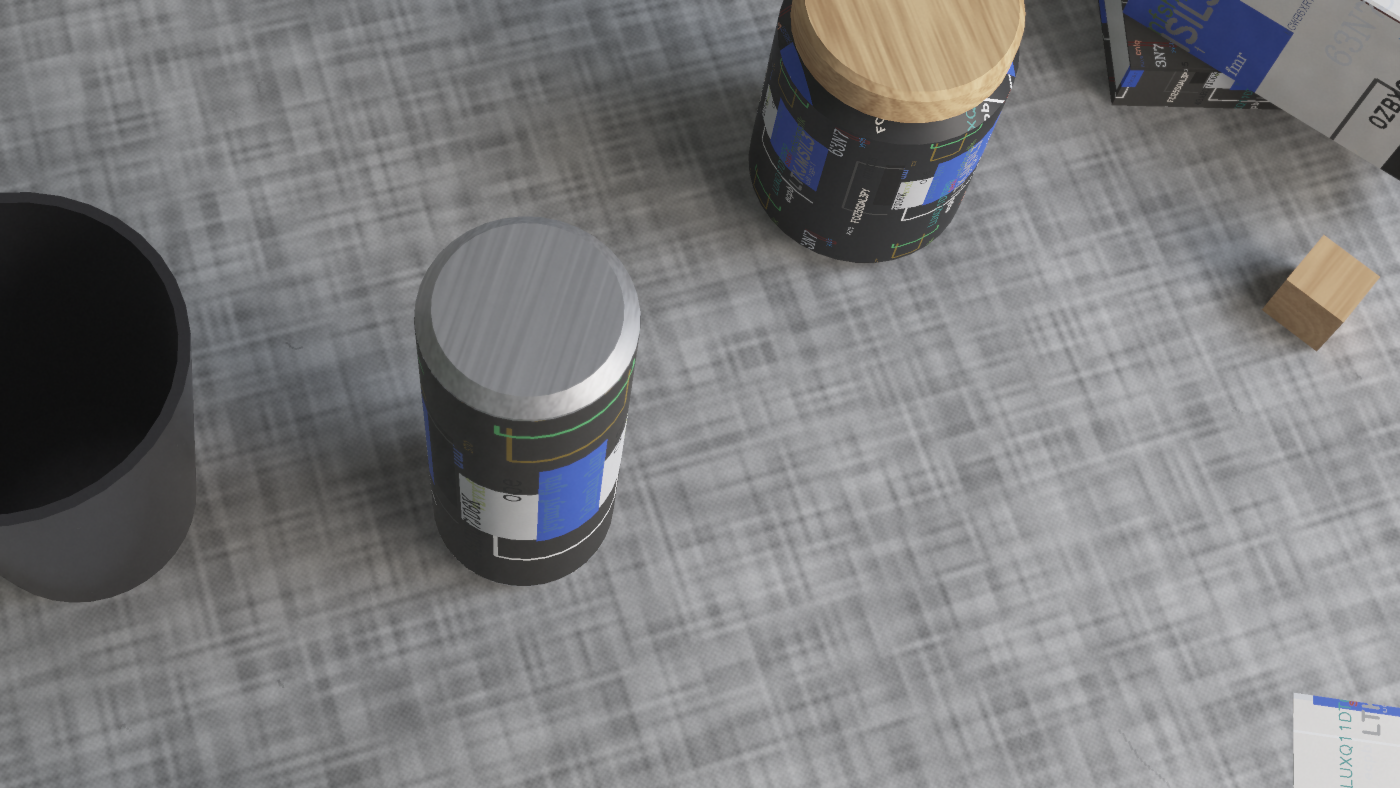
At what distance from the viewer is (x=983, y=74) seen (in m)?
0.53

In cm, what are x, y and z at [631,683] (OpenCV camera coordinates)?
(-2.0, 8.3, 55.3)

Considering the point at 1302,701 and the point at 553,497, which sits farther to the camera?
the point at 1302,701

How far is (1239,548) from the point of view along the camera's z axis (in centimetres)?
58.7

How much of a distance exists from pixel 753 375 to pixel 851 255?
4.9cm

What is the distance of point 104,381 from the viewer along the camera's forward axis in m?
0.56

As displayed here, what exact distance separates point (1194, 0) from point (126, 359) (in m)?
0.34

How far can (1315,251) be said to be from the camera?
0.61 meters

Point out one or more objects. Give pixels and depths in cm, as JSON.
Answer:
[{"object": "can", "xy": [525, 394], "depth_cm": 44.0}]

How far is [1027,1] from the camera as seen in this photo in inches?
26.00

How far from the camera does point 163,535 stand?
1.734ft

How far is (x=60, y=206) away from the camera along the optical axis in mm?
483

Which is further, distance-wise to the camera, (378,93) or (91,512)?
(378,93)

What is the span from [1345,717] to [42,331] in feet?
1.28

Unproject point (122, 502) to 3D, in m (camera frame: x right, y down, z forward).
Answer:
(-0.142, 0.027, 0.473)

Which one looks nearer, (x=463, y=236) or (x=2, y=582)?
(x=463, y=236)

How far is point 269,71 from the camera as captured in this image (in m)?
0.62

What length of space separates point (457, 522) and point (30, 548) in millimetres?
111
